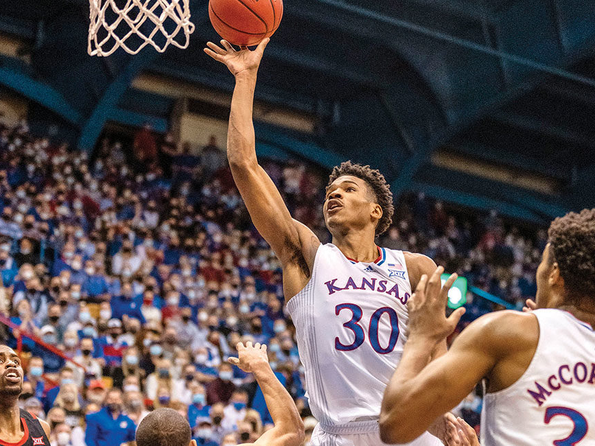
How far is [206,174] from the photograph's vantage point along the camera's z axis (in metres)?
15.3

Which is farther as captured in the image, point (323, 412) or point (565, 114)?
point (565, 114)

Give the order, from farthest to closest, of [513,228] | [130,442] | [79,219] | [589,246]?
[513,228], [79,219], [130,442], [589,246]

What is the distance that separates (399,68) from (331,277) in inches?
501

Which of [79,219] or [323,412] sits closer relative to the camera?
[323,412]

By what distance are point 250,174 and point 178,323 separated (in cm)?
682

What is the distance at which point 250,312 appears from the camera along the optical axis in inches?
455

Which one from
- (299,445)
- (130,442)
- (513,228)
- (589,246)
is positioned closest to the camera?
(589,246)

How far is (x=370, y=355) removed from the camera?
3229 millimetres

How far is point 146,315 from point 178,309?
54cm

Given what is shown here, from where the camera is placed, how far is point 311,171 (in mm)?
17092

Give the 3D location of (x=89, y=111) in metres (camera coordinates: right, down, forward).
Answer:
(-3.66, -1.97, 14.58)

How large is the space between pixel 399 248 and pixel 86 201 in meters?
5.50

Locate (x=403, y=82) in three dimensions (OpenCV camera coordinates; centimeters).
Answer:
(203, -269, 1578)

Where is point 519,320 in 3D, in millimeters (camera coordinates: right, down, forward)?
(620, 273, 2292)

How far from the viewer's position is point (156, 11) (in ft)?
40.9

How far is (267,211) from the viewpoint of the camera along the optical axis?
3.47 m

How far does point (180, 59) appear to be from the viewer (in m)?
15.4

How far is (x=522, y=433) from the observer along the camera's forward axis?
7.49 ft

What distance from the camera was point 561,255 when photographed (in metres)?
2.41

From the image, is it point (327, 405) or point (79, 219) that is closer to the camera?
point (327, 405)

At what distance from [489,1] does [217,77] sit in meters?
5.30

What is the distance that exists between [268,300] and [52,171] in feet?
12.9
